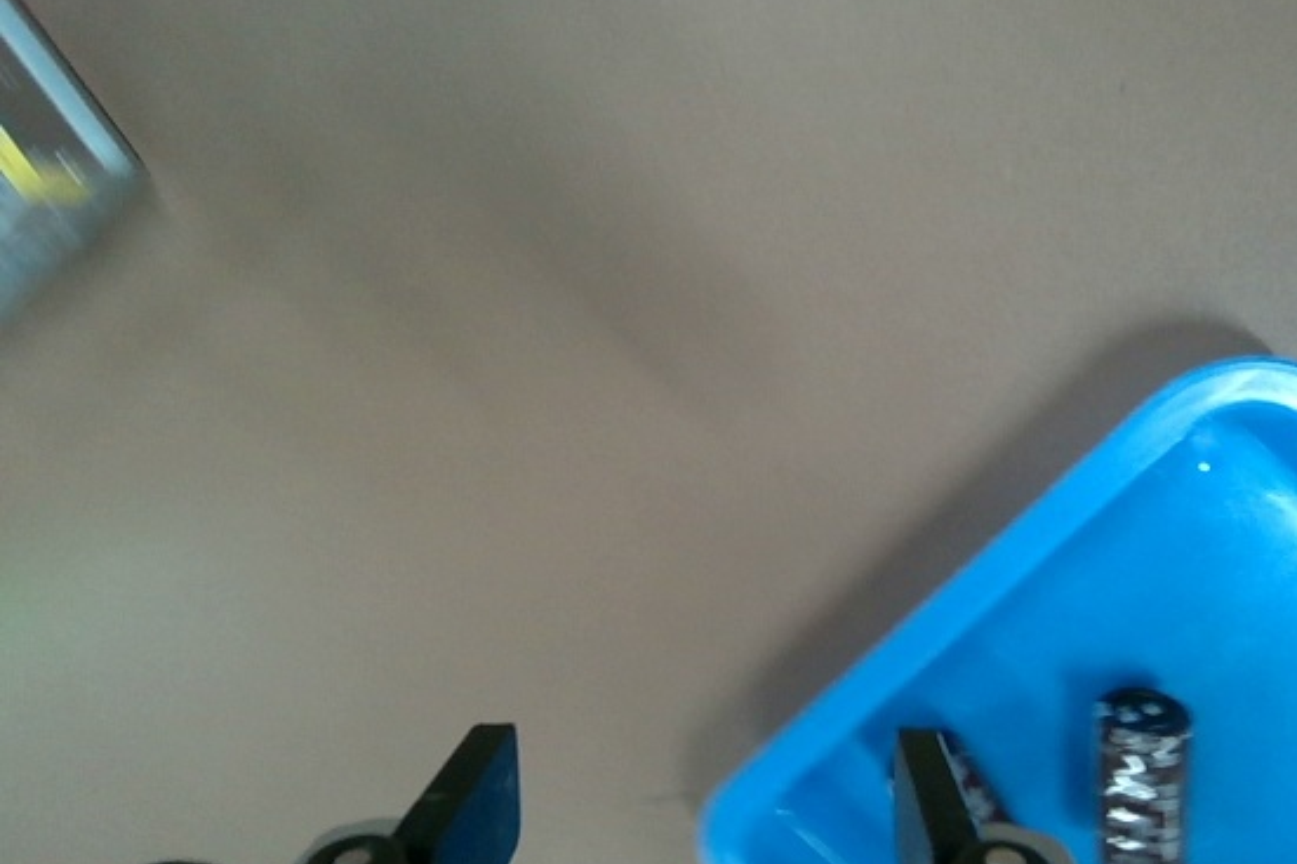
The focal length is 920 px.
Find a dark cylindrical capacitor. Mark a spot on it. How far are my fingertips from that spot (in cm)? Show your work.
Where the fingertips would meet: pixel (703, 797), depth ~ 16.4 cm
Dark cylindrical capacitor: pixel (1142, 723), depth ~ 29.1 cm
Forward = object depth - fingertip depth = 29.1 - 16.4 = 12.7 cm
Right of the fingertips ~ 13.3 cm
Down from the fingertips ~ 2.5 cm
Total distance = sqrt(forward**2 + right**2 + down**2) = sqrt(12.7**2 + 13.3**2 + 2.5**2) = 18.6 cm
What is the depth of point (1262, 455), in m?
0.283
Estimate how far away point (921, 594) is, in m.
0.319
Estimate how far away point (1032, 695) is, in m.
0.318
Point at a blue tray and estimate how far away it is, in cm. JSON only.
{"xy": [1253, 554], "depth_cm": 29.2}
